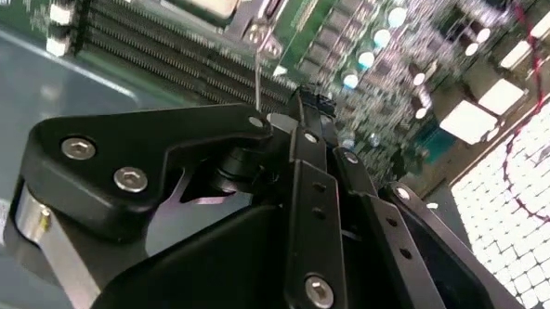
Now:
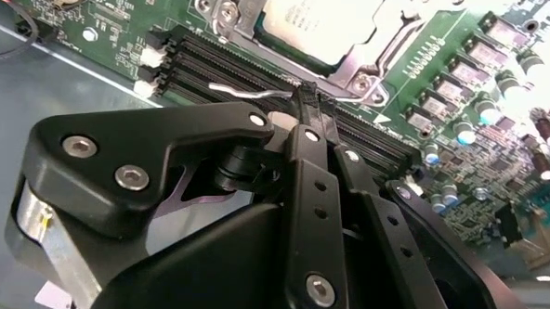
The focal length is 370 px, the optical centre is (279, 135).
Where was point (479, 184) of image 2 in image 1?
[372, 130]
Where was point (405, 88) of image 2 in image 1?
[295, 40]
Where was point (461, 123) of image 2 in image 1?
[347, 72]
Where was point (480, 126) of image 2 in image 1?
[364, 73]
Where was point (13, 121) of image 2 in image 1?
out of view
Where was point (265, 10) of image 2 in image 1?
out of view
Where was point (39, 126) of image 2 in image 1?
on the gripper
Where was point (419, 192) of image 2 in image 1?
hidden
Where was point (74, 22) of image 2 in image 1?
out of view
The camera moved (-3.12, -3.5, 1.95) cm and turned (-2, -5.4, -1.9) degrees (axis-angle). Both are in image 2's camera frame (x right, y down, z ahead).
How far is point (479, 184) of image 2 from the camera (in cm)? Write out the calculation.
Match in image 1: (372, 130)
Lens distortion: small
With the camera's turn undone = (372, 130) rotated by (2, 5.4, 1.9) degrees = (411, 121)
Shift in x = 411 - 479 = -68 px
Pixels from centre = 411 - 279 = 132 px
Depth = (focal length · move right - pixels from centre · move ahead) / shift = (370 · (-3.12) - 132 · 1.95) / (-68) = (-1154.4 - 257.4) / (-68) = -1411.8 / (-68) = 20.8 cm
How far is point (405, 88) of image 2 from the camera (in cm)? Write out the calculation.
Match in image 1: (295, 40)
Lens distortion: small
With the camera's turn undone = (295, 40) rotated by (2, 5.4, 1.9) degrees = (334, 26)
Shift in x = 334 - 405 = -71 px
Pixels from centre = 334 - 279 = 55 px
Depth = (focal length · move right - pixels from centre · move ahead) / shift = (370 · (-3.12) - 55 · 1.95) / (-71) = (-1154.4 - 107.25) / (-71) = -1261.65 / (-71) = 17.8 cm
